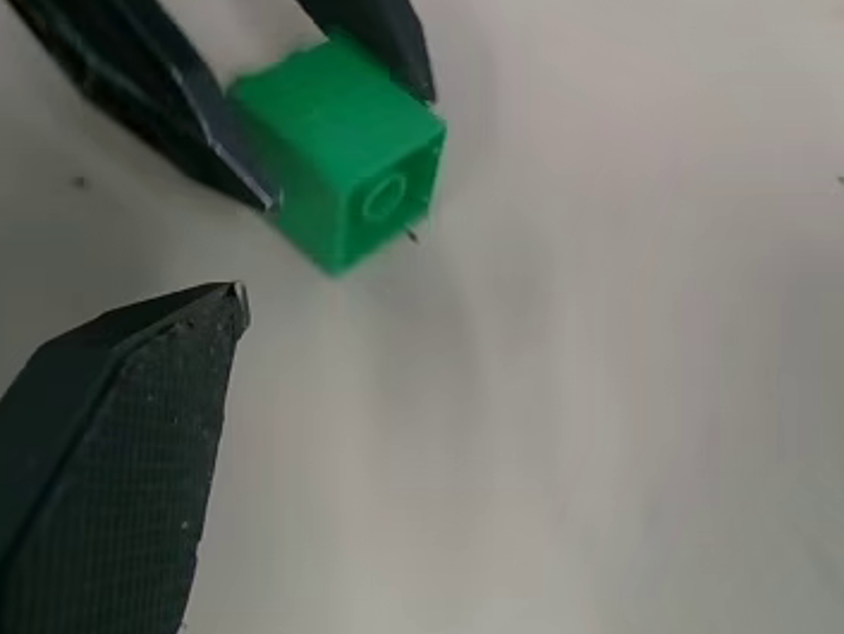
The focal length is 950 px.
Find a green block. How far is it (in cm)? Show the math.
Location: (338, 151)
Opposite edges: (303, 51), (389, 243)
Size in the image = sqrt((389 - 303)^2 + (243 - 51)^2) = 210 px
Physical size ≈ 4.8 cm
Distance = focal length * physical size / size in the image = 950 * 4.8 / 210 = 21.7 cm
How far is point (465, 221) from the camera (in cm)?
23.7
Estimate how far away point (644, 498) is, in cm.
19.6
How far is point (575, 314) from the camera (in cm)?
22.5
